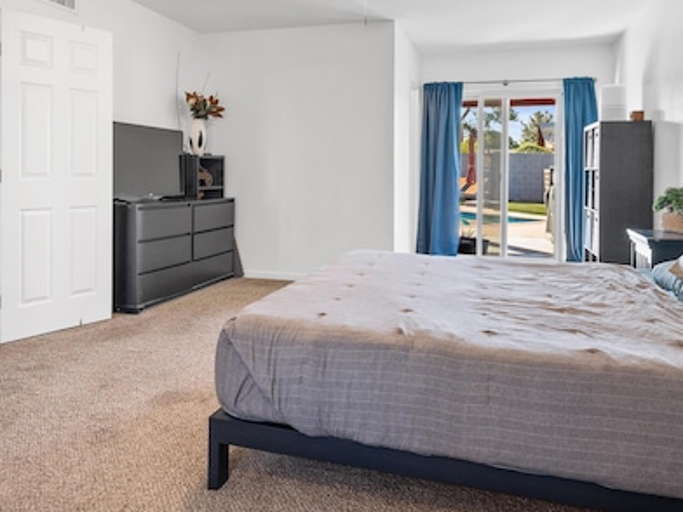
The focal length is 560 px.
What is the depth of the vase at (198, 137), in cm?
566.0
